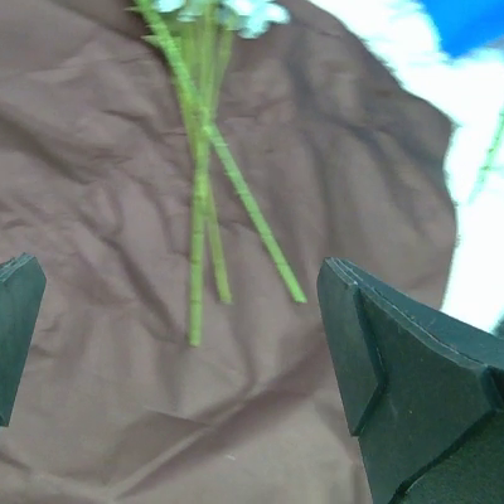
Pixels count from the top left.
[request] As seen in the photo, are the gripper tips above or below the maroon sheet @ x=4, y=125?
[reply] Below
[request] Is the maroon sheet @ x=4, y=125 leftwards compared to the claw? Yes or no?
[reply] Yes
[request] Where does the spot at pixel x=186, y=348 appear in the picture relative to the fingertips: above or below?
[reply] Below
